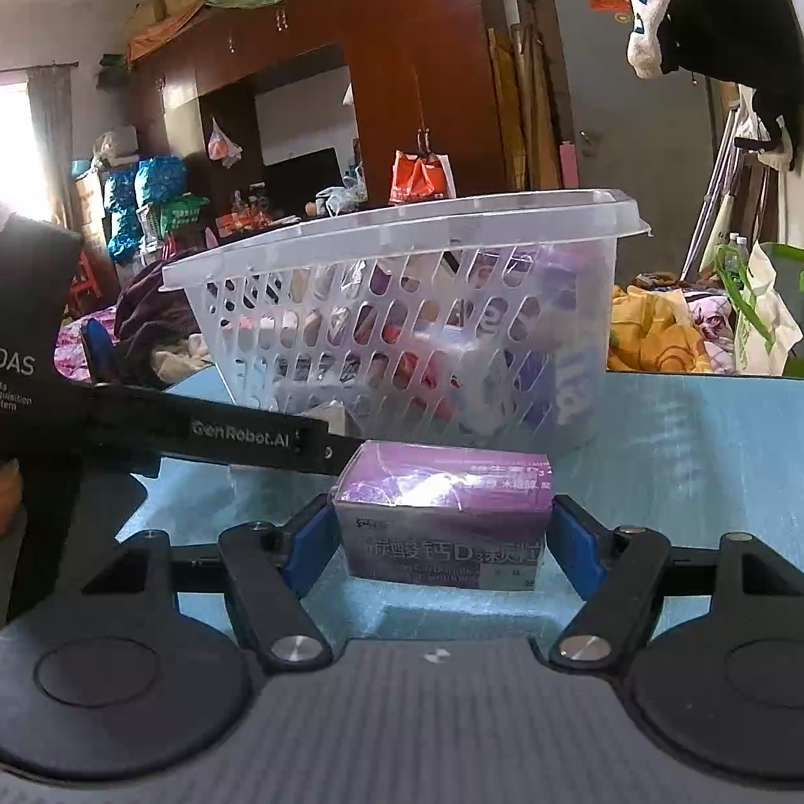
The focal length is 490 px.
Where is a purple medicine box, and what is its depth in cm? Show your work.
Location: (444, 518)
Edge pixels: (335, 508), (546, 525)
Size in the image = sqrt((546 - 335)^2 + (525 - 508)^2) = 212 px
Real size ≈ 5.3 cm
Distance = focal length * real size / size in the image = 490 * 5.3 / 212 = 12.2 cm
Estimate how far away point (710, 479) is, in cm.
21.3
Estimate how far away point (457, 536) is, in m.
0.118
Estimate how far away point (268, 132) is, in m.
2.965
